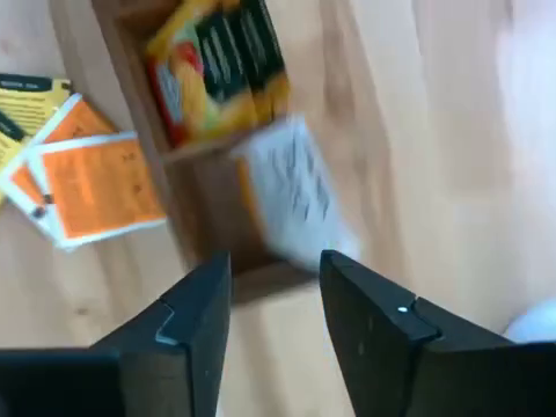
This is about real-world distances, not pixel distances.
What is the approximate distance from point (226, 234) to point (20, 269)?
0.480 feet

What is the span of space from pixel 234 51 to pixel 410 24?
0.124 metres

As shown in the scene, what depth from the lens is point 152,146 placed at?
0.195 m

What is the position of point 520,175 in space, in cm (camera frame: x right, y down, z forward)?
(15.3, -2.1, 25.1)

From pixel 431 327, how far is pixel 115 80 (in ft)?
0.767

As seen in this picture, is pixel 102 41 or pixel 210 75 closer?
pixel 210 75

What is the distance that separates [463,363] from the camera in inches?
2.06

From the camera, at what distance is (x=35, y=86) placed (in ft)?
0.742

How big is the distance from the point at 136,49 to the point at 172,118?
0.043 meters

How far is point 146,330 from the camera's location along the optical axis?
60mm

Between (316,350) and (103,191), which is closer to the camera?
(103,191)

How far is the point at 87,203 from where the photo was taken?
23.0 cm

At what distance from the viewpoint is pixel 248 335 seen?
25.8 centimetres

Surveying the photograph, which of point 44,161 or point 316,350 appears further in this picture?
point 316,350

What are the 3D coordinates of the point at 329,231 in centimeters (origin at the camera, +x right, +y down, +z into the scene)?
(2.2, 1.0, 17.1)

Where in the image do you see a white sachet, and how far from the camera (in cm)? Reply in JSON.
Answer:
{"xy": [292, 190], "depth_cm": 17.5}

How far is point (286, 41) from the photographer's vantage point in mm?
234

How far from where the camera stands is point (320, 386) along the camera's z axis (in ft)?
0.869
